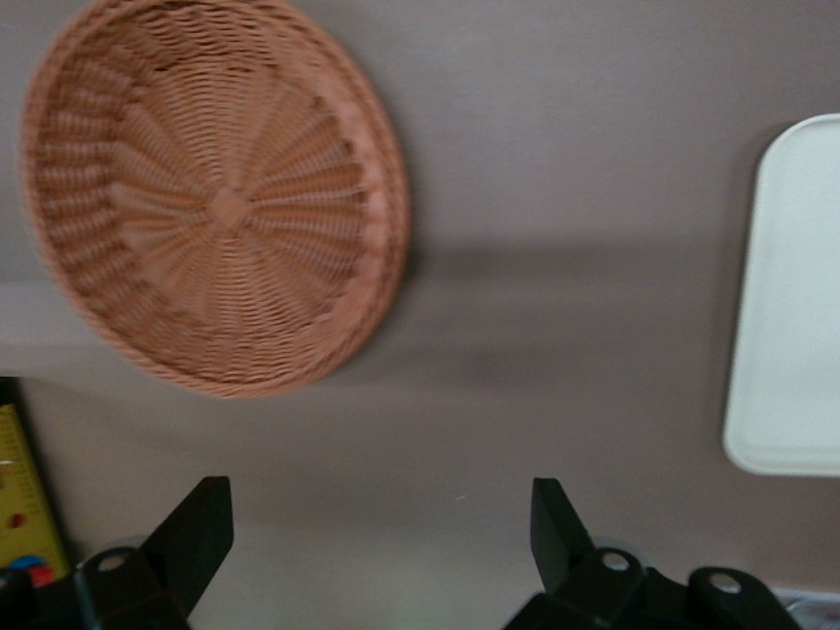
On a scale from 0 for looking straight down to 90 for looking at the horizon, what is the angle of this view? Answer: 20°
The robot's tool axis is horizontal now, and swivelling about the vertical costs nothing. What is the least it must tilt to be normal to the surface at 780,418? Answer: 89°
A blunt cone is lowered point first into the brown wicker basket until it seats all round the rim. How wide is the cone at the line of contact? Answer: 0.276m
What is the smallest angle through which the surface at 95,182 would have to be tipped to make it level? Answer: 54°
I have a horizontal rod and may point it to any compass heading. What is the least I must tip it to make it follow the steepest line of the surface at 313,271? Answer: 4°
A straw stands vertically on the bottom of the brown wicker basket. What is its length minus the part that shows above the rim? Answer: 0.045m
